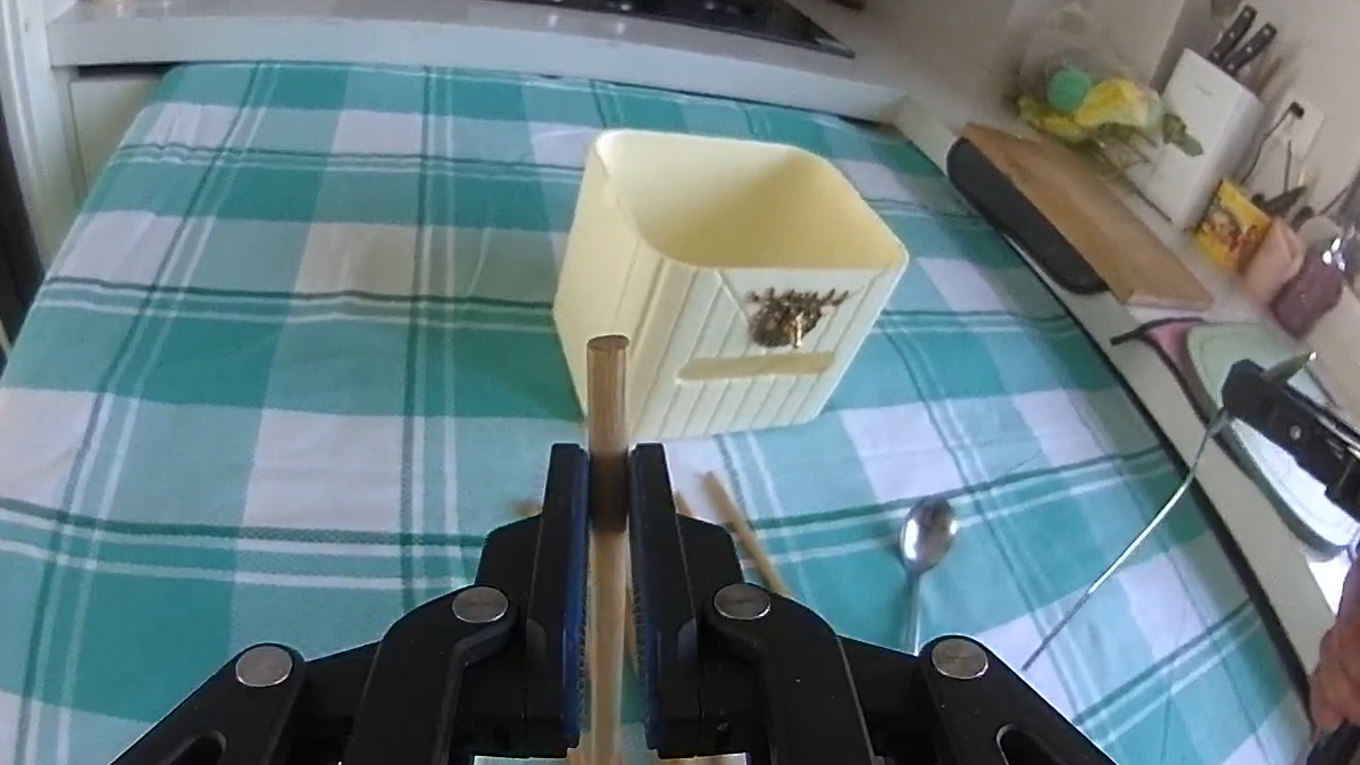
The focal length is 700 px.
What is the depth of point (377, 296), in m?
0.427
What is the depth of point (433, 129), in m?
0.603
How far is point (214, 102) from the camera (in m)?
0.567
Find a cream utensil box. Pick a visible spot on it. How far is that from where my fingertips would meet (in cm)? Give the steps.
Where the fingertips would meet: at (599, 469), depth ≈ 13.1 cm
Cream utensil box: at (710, 296), depth ≈ 32.0 cm
Ahead = object depth - fingertip depth = 32.0 - 13.1 = 18.9 cm
Right of the fingertips ≈ 5.1 cm
Down from the fingertips ≈ -3.0 cm
Total distance = √(ahead² + right² + down²) = √(18.9² + 5.1² + (-3.0)²) = 19.8 cm
